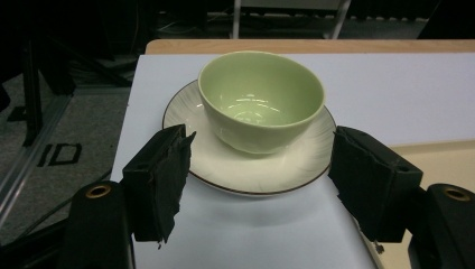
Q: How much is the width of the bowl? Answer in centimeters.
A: 11.1 centimetres
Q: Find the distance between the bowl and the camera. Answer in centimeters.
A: 29.8 centimetres
